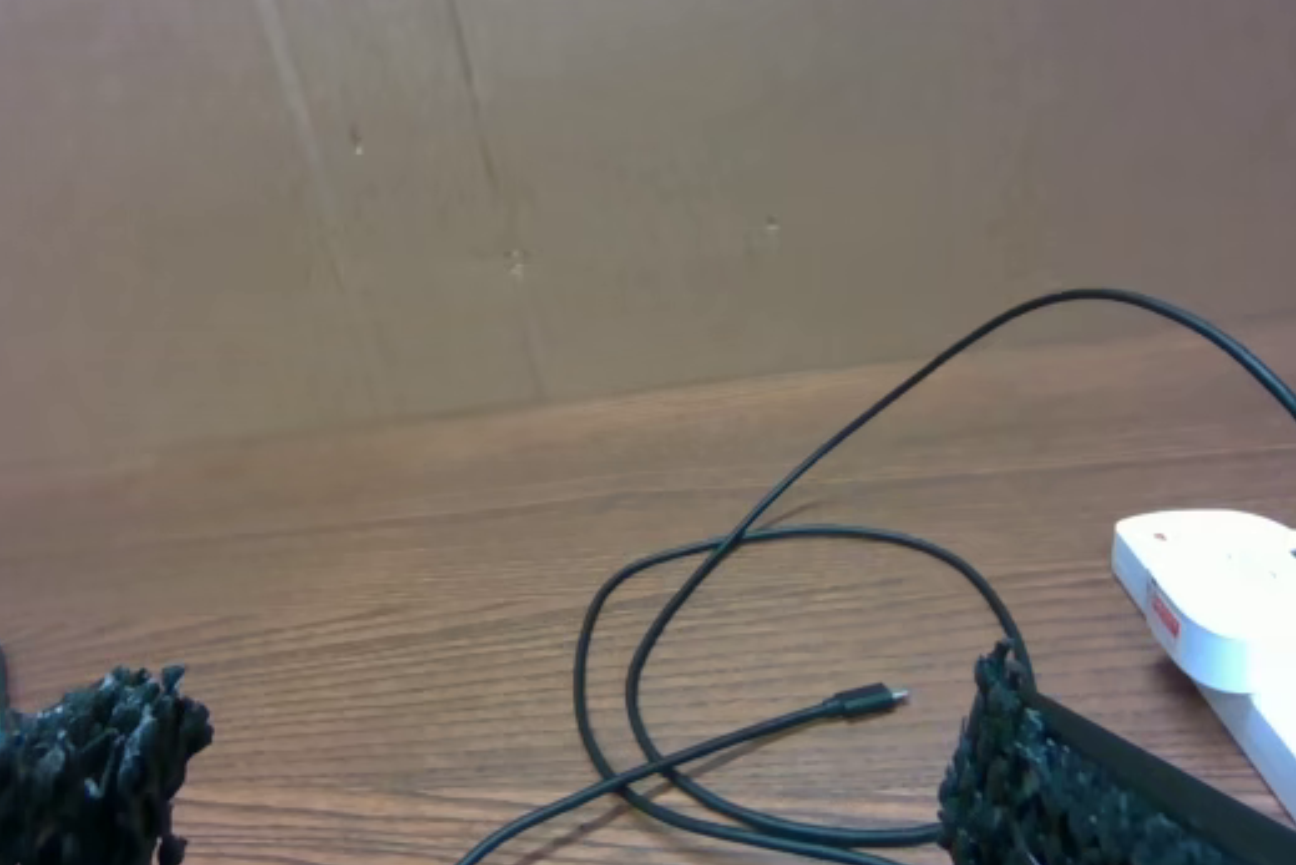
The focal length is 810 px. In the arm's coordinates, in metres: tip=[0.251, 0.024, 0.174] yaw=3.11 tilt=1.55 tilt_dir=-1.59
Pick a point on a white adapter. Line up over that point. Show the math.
White adapter: pixel (1267, 626)
Where the gripper would land: below the picture
Error right in the picture ≈ 0.192 m
Error up in the picture ≈ 0.128 m
Picture right, in the arm's axes = (cos(yaw), sin(yaw)) = (cos(3.11), sin(3.11)) = (-1.000, 0.032)
Picture up, in the arm's axes = (-sin(yaw), cos(yaw)) = (-0.032, -1.000)
Move = error right × picture right + error up × picture up = 0.192 × (-1.000, 0.032) + 0.128 × (-0.032, -1.000) = (-0.196, -0.122) m
Goal = tip + move = (0.251, 0.024) + (-0.196, -0.122) = (0.055, -0.098) m
Length of the move = √((-0.196)² + (-0.122)²) = 0.231 m
Already lined up (within 0.02 m)? 0.231 ≥ 0.02, so no
